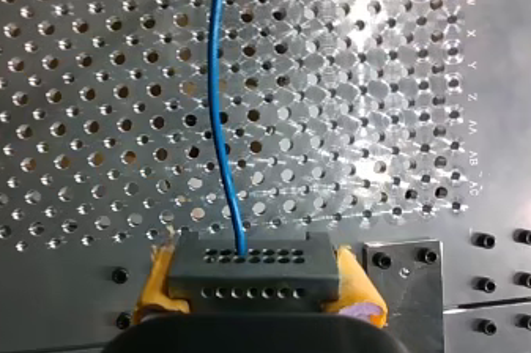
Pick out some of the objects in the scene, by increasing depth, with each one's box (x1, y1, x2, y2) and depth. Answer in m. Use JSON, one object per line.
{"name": "black screw", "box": [112, 268, 129, 284], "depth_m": 0.302}
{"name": "black screw", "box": [418, 249, 438, 265], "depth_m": 0.307}
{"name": "black screw", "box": [115, 312, 132, 329], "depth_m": 0.307}
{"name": "black screw", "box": [373, 252, 392, 269], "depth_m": 0.310}
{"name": "black screw", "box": [473, 233, 496, 249], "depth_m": 0.316}
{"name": "black screw", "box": [476, 277, 496, 293], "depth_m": 0.319}
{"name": "black screw", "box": [477, 320, 498, 336], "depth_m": 0.323}

